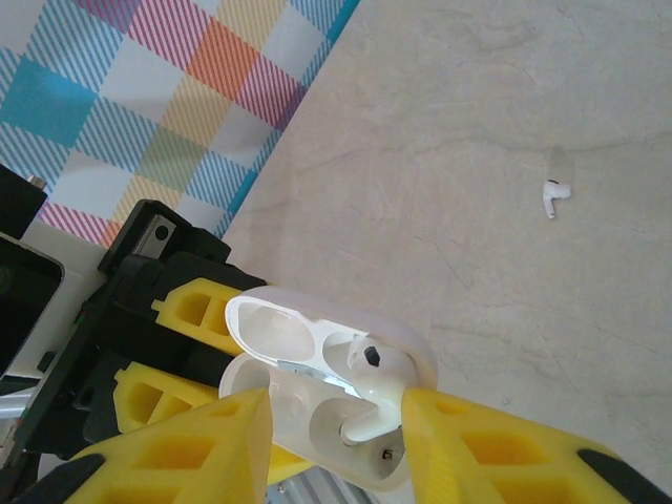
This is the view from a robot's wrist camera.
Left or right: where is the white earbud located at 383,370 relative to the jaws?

right

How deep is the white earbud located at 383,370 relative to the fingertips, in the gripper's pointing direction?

5 mm

